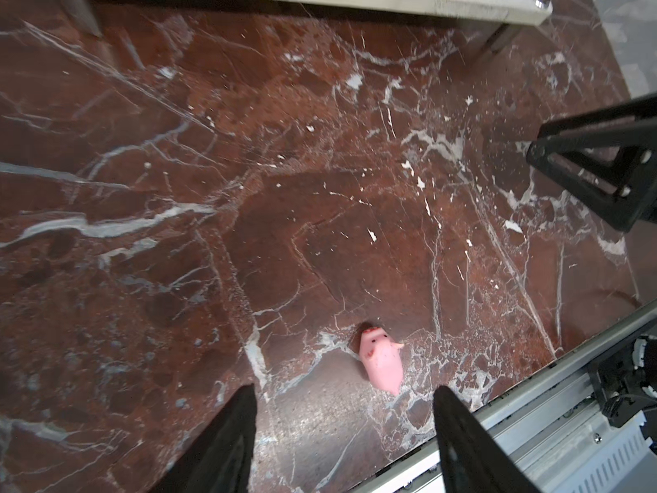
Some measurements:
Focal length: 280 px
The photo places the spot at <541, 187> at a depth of 348 mm.
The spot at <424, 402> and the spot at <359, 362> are 73 mm apart.
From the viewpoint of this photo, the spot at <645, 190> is 155 mm away.
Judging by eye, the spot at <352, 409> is 230 mm from the camera.
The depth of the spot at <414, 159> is 297 mm.
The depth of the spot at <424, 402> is 248 mm.
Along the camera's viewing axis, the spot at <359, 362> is 239 mm out.
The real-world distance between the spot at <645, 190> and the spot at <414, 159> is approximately 183 mm.
